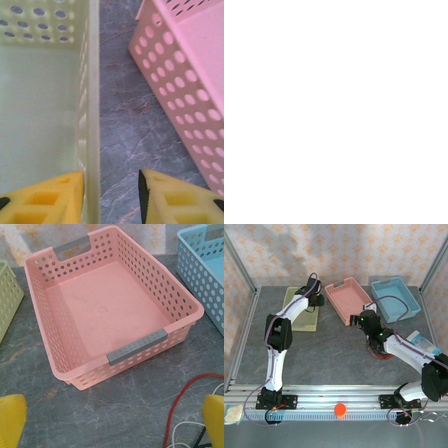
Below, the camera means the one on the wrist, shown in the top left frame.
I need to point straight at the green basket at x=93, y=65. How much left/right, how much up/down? Left by 0.9 cm; up by 5.0 cm
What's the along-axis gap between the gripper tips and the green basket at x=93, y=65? 2.7 cm
